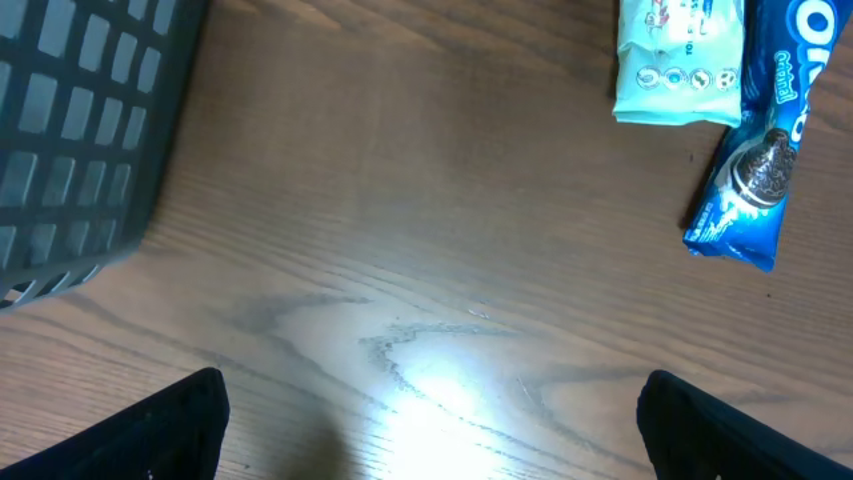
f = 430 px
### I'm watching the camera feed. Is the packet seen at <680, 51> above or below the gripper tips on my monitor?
Above.

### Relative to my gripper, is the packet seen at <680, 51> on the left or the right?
Right.

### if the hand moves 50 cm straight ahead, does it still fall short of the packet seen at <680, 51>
No.

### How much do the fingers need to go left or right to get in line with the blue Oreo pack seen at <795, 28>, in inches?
8.2 in right.

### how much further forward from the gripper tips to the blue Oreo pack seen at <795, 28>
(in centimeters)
Roughly 20.2 cm.

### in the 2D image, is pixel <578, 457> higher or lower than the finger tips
Lower.

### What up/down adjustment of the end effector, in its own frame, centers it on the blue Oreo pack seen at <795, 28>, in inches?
2.9 in up.

